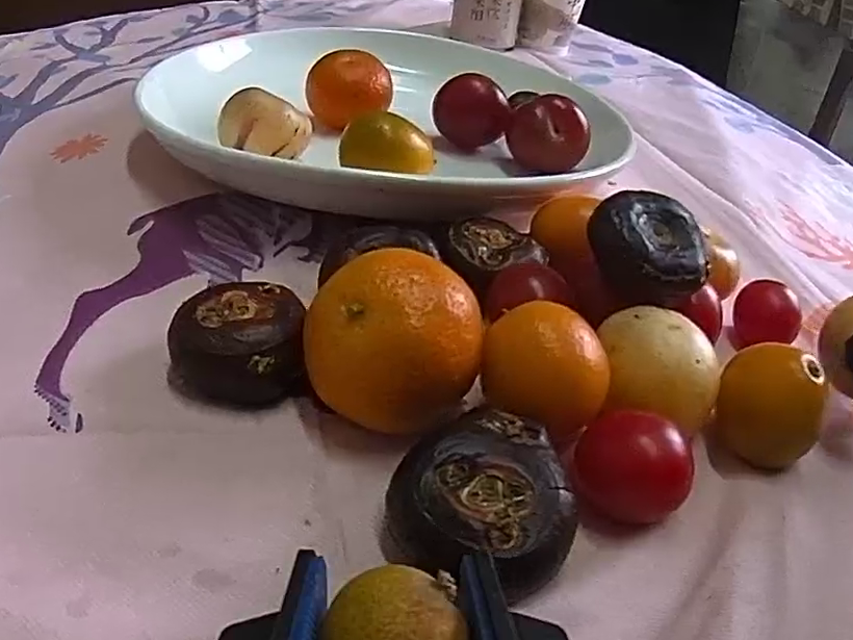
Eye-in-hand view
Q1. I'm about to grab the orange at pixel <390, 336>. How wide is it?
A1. 1.8 in

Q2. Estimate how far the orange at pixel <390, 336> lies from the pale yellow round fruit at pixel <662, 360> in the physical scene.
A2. 3.0 in

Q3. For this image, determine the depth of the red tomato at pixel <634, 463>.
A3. 5.7 in

